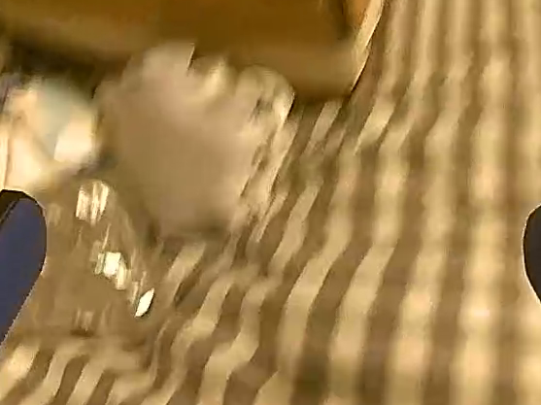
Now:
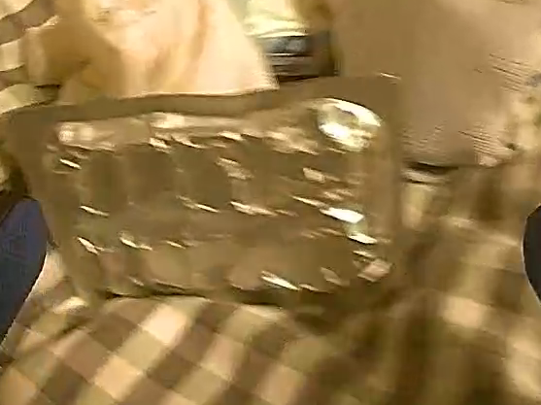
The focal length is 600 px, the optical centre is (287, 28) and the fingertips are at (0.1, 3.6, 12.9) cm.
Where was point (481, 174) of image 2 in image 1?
[234, 234]
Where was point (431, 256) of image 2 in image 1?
[191, 292]
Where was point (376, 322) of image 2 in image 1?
[153, 341]
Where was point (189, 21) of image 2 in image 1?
[2, 161]
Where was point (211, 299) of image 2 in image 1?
[45, 337]
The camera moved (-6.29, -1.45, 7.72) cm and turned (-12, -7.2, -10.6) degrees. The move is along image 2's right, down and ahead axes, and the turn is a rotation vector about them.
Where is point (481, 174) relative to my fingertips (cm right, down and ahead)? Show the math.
Match in image 1: (234, 234)
Lens distortion: too large to triangulate
Depth ≈ 18.0 cm
Right of the camera ≈ 6.2 cm
Down from the camera ≈ 4.6 cm
Offset = (right, down, depth) - fingertips = (6.2, 4.6, 18.0) - (0.1, 3.6, 12.9) = (6.1, 1.0, 5.1) cm
Is that point where the fingertips would close? no
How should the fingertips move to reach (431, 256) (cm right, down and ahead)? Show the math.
Match in image 1: (191, 292)
Lens distortion: too large to triangulate
Depth ≈ 15.5 cm
Right of the camera ≈ 4.0 cm
Down from the camera ≈ 6.4 cm
Offset = (right, down, depth) - fingertips = (4.0, 6.4, 15.5) - (0.1, 3.6, 12.9) = (3.9, 2.8, 2.6) cm
Is that point where the fingertips would close? no
